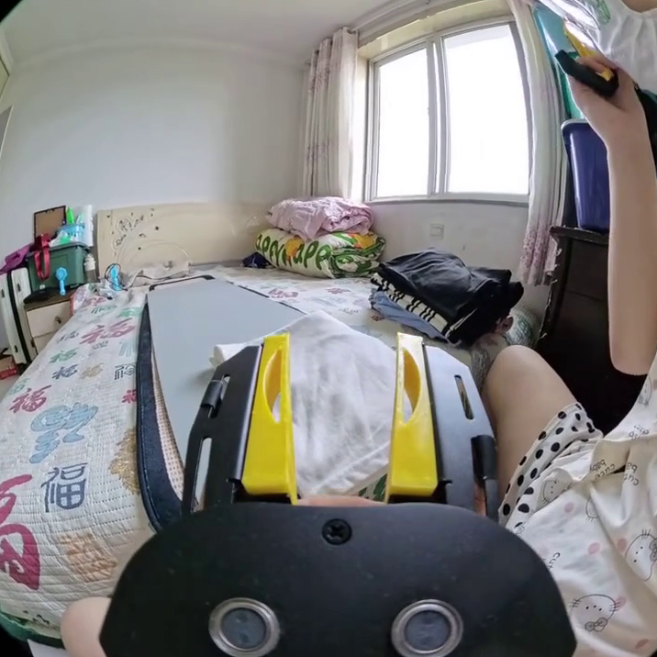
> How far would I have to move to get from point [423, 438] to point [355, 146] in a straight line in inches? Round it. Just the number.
113
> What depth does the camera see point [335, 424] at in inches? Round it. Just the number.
15
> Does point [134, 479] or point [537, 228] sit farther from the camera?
point [537, 228]
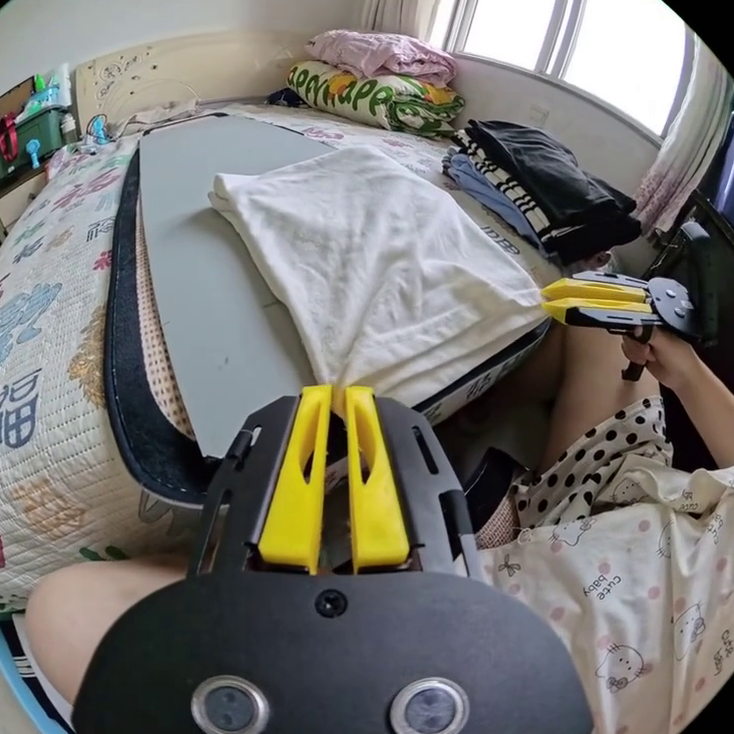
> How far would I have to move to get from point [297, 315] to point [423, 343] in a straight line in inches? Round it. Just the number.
5
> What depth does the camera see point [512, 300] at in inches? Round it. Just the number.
12
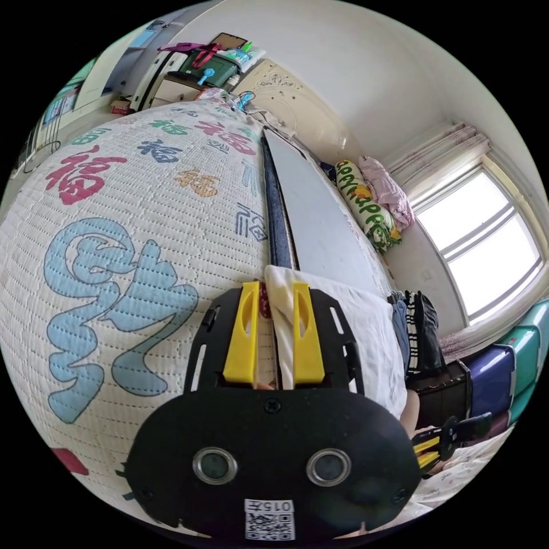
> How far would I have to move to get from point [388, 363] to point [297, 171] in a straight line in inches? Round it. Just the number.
32
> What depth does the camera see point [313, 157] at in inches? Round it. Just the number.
69
